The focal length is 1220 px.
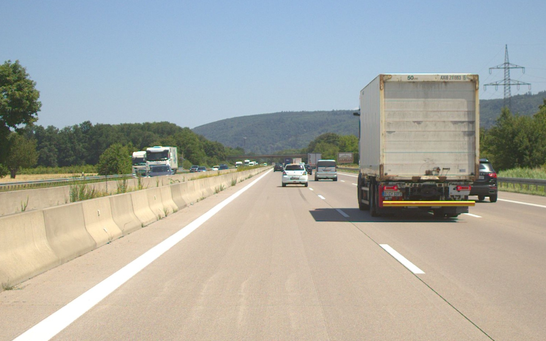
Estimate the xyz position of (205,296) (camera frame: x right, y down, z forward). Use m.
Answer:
(-0.77, 1.42, 13.86)

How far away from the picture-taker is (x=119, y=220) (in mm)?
24381

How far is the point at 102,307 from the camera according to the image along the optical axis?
12.9 m

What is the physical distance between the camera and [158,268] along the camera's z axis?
1745 centimetres

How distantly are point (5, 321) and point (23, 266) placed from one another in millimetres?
3664

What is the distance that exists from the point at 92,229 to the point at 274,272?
519 cm

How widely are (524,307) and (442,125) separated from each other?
1731 centimetres

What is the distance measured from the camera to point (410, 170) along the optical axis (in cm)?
3006

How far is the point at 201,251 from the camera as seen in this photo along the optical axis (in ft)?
68.6

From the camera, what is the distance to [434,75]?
98.5 ft

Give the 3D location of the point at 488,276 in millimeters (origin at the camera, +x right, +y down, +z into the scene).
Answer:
(2897, 1423, 16362)

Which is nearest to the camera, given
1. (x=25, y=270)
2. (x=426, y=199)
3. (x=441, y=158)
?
(x=25, y=270)

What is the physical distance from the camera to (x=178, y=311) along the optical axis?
40.9 feet

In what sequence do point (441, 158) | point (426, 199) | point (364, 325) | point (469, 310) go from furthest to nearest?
point (426, 199), point (441, 158), point (469, 310), point (364, 325)

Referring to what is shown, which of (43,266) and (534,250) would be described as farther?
(534,250)

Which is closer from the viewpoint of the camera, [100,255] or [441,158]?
[100,255]

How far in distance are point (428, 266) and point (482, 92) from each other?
42.3ft

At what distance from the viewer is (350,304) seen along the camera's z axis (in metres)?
13.1

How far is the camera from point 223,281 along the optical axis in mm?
15564

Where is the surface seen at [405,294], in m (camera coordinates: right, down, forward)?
(1.53, 1.43, 14.14)

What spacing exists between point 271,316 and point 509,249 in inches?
394

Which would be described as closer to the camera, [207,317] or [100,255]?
[207,317]

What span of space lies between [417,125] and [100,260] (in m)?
13.0
